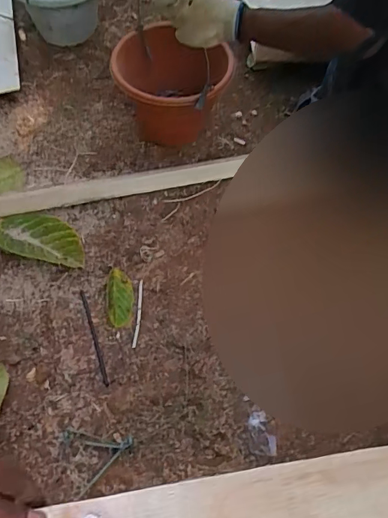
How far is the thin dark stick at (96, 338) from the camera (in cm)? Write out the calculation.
Edge pixels: (82, 290), (107, 387)
Physical span ≈ 18.6 cm
Span in pixels = √((107 - 82)² + (387 - 290)²) = 100 px
Focal length ≈ 460 px
Distance from the camera = focal length · physical span / span in pixels = 460 · 18.6 / 100 = 85.6 cm
